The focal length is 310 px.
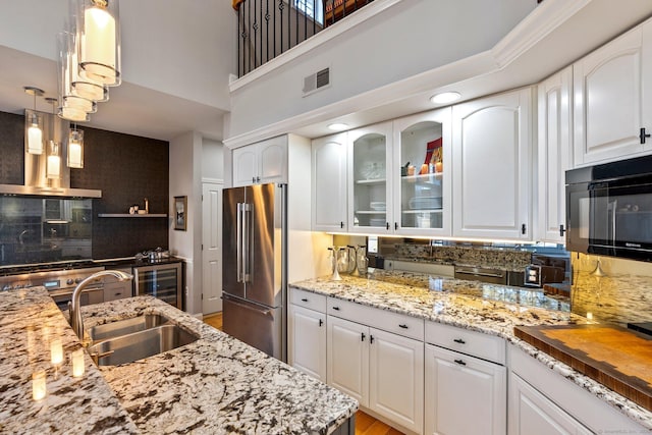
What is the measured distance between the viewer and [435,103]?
2.08 metres

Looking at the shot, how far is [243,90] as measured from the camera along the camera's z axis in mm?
3303

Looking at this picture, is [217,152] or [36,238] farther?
[217,152]

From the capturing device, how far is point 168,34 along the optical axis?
2.97 metres

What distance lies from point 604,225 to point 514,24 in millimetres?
1075

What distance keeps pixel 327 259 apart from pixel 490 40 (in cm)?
221

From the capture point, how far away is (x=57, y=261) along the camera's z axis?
3918 mm

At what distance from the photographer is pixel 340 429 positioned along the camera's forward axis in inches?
39.4

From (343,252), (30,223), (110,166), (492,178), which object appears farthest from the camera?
(110,166)

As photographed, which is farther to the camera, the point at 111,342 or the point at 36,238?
the point at 36,238

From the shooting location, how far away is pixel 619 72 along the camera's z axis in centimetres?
134

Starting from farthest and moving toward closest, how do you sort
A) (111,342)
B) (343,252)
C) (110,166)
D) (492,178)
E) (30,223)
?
(110,166) → (30,223) → (343,252) → (492,178) → (111,342)

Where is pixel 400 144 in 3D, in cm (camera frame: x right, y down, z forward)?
(58, -57, 239)

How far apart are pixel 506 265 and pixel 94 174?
198 inches

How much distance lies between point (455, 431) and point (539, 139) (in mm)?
1742

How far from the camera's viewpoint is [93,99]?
61.9 inches

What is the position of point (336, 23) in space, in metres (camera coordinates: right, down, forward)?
(0.08, -1.49, 2.38)

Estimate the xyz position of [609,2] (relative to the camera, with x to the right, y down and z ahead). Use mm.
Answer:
(1075, -814, 1173)

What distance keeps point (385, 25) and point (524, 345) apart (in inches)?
82.2

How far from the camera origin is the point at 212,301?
475cm

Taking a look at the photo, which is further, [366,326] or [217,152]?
[217,152]

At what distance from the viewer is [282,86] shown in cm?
287

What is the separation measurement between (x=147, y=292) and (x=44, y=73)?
273 centimetres
